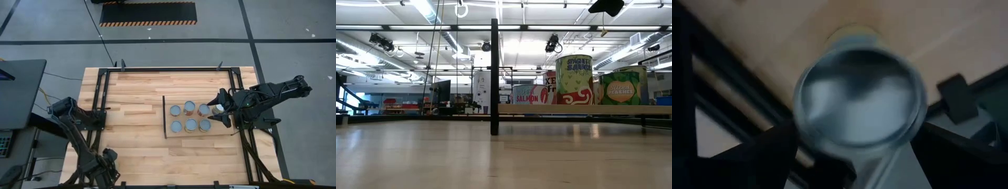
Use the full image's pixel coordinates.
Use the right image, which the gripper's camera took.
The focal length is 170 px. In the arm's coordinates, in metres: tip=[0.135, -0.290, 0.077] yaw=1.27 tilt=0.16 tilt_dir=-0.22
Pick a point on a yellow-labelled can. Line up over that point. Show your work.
Yellow-labelled can: pixel (859, 100)
Spot straight below the gripper: (856, 126)
Gap right in the image ≈ -0.001 m
Gap up in the image ≈ 0.027 m
Image right, in the arm's axes = (cos(yaw), sin(yaw)) = (cos(1.27), sin(1.27)) = (0.296, 0.955)
Image up, in the arm's axes = (-sin(yaw), cos(yaw)) = (-0.955, 0.296)
Move = gap right × image right + gap up × image up = -0.001 × (0.296, 0.955) + 0.027 × (-0.955, 0.296) = (-0.026, 0.007) m
Target = tip + move = (0.135, -0.290) + (-0.026, 0.007) = (0.109, -0.283) m
Length of the move = √((-0.026)² + 0.007²) = 0.027 m
Lined up before moving (within 0.02 m)? 0.027 ≥ 0.02, so no
